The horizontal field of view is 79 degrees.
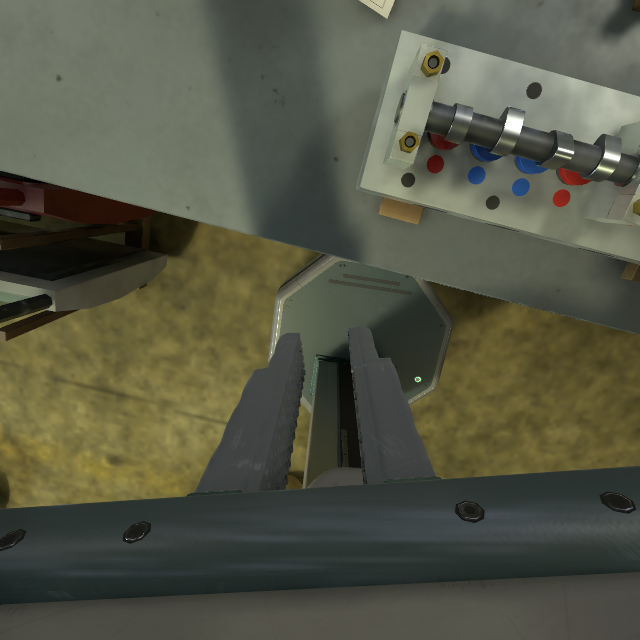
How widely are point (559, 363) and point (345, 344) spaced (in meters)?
0.871

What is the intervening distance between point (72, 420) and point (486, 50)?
72.85 inches

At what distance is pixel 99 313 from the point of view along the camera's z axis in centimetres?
147.5

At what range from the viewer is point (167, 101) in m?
0.454

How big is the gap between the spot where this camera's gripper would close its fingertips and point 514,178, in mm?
275

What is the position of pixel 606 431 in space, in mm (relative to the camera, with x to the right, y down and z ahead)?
(1137, 442, 1539)

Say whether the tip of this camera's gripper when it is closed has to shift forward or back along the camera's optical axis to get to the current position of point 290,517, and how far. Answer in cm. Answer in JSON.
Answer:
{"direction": "back", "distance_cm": 13.9}

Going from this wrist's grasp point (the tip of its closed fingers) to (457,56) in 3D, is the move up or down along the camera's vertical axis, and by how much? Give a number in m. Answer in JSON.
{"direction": "up", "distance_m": 0.242}

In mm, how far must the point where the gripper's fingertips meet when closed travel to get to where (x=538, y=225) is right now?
283

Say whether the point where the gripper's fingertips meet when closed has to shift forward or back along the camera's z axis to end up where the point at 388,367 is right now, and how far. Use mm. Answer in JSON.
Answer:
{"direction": "back", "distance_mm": 58}

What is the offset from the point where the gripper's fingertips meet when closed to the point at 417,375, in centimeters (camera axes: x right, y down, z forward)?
(30.3, 15.8, 100.9)

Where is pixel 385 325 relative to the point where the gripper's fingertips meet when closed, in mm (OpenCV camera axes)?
(195, 0, 965)

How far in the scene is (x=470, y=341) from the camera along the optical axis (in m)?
1.450

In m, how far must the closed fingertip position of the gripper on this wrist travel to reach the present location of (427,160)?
0.241

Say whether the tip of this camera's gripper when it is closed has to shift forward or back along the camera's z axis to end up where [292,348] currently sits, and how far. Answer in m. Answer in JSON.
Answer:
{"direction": "back", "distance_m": 0.025}

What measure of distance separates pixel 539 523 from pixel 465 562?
0.015 metres

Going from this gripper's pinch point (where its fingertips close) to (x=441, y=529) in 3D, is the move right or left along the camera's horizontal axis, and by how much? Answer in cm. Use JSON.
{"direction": "right", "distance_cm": 1.6}

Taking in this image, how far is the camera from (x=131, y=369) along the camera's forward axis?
154.0cm

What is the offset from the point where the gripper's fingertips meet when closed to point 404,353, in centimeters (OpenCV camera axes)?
(25.7, 8.7, 99.0)

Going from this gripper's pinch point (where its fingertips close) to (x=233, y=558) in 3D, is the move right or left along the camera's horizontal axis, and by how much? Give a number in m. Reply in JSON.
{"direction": "left", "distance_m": 0.017}
